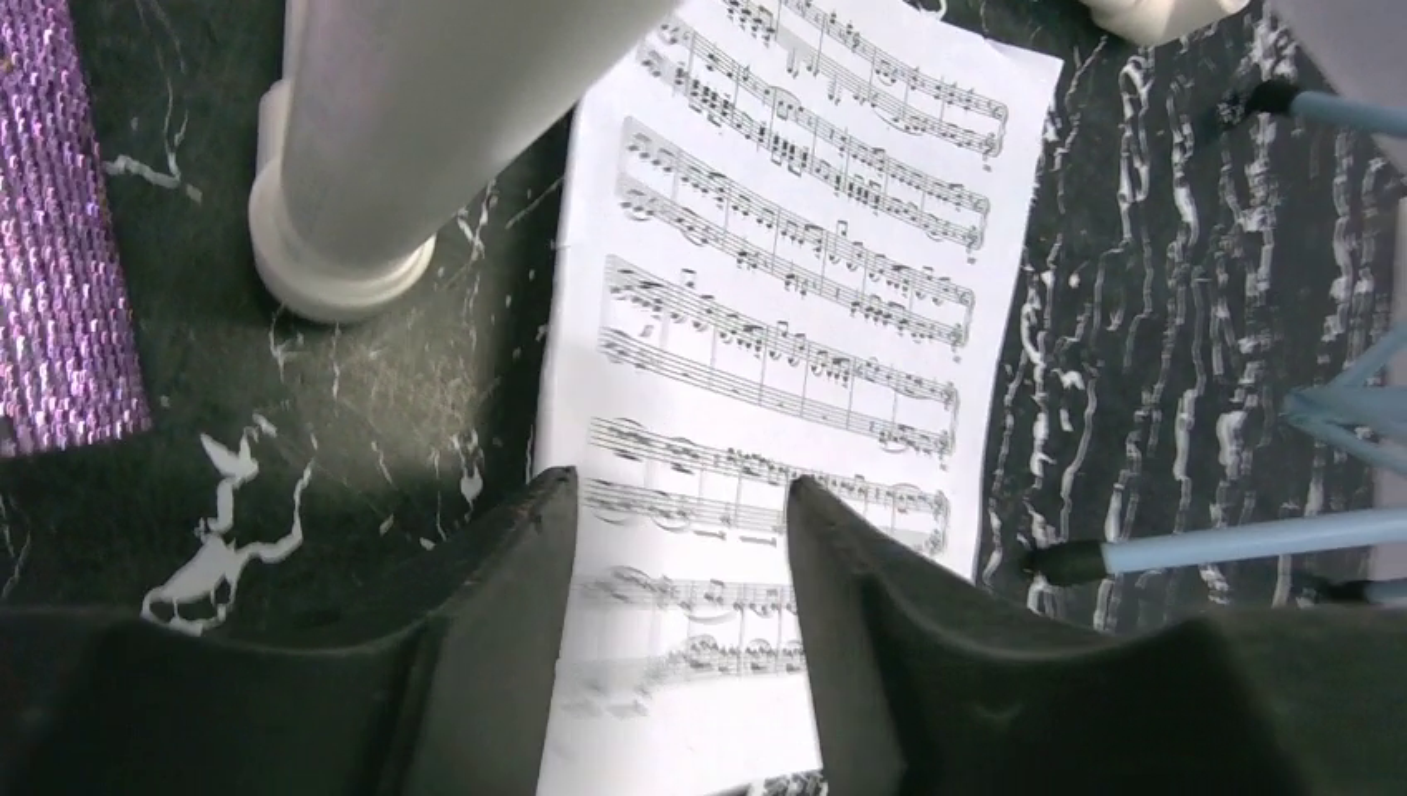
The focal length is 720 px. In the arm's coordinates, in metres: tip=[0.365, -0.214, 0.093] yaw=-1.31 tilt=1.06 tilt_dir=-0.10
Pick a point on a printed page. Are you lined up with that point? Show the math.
Printed page: pixel (808, 133)
Going straight down, the gripper lands at: (553, 480)
Gap right in the picture ≈ 0.092 m
Gap up in the picture ≈ 0.125 m
Picture right, in the arm's axes = (cos(yaw), sin(yaw)) = (cos(-1.31), sin(-1.31)) = (0.258, -0.966)
Picture up, in the arm's axes = (-sin(yaw), cos(yaw)) = (0.966, 0.258)
Move = gap right * picture right + gap up * picture up = 0.092 * (0.258, -0.966) + 0.125 * (0.966, 0.258) = (0.144, -0.057) m
New position = tip + move = (0.365, -0.214) + (0.144, -0.057) = (0.509, -0.271) m
Length of the move = sqrt(0.144^2 + (-0.057)^2) = 0.155 m
Lined up (within 0.02 m)? 0.155 >= 0.02, so no
